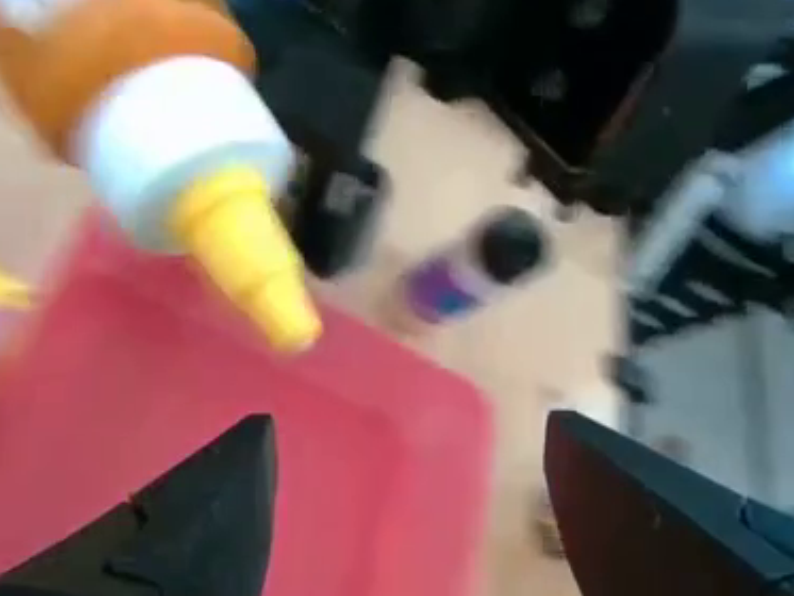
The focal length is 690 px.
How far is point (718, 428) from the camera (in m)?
2.406
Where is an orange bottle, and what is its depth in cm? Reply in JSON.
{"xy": [113, 43], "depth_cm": 9.8}
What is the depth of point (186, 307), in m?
0.398
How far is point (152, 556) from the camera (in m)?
0.063
